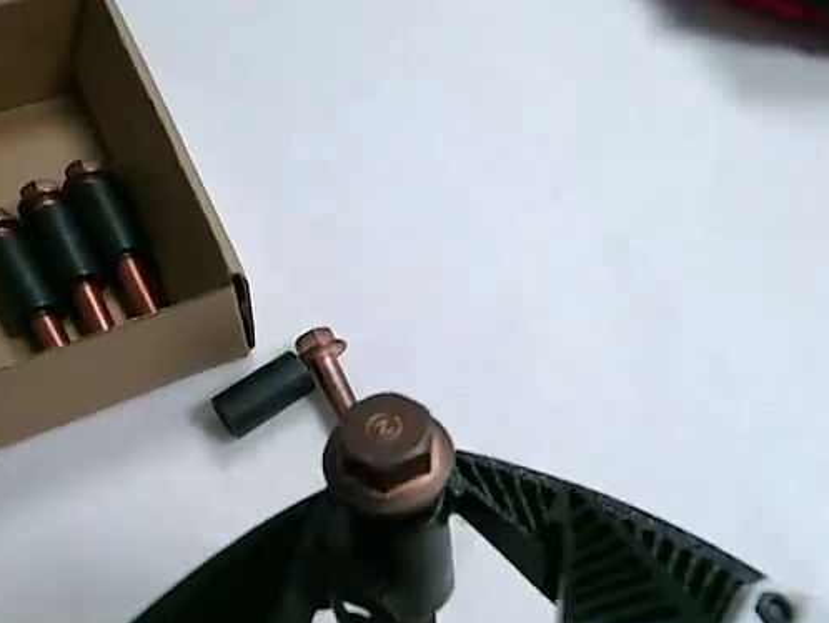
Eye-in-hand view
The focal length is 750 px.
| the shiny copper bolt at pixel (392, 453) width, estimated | 21 mm |
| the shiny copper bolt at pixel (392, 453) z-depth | 121 mm |
